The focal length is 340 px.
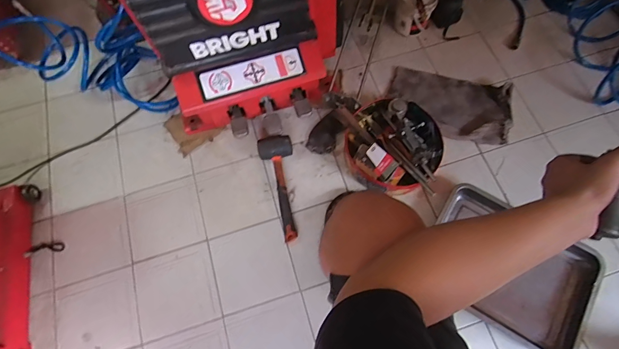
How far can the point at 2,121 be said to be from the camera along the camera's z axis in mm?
1100

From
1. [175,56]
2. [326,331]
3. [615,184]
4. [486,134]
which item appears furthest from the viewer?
[486,134]

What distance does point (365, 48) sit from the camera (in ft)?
3.770

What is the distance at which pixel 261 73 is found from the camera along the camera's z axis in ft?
2.656

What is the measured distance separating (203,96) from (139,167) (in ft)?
1.184

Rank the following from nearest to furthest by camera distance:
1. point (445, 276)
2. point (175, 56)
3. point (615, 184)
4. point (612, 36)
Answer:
point (445, 276), point (615, 184), point (175, 56), point (612, 36)

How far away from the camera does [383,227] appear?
0.373m

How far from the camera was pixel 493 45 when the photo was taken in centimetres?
110.6

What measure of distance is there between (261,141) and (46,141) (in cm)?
66.2

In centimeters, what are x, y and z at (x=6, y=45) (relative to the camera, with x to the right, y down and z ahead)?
(-93.6, -39.8, 111.8)

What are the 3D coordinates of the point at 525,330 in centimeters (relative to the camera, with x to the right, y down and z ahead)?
(51.8, 37.2, 79.6)

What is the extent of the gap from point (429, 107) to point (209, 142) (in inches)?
26.57

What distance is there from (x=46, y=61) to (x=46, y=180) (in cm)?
33.5

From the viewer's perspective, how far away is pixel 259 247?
0.917m

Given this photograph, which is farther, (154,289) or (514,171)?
(514,171)

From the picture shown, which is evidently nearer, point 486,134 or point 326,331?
point 326,331

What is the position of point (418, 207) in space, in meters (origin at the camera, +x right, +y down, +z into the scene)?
(0.297, 0.090, 0.924)

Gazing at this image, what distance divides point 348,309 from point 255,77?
0.637 metres

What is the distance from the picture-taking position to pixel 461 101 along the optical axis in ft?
3.397

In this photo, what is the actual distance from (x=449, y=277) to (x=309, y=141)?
731 millimetres

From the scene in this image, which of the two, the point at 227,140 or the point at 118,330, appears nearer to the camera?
the point at 118,330

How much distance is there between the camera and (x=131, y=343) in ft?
2.721

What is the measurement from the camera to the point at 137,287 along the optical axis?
0.881 meters
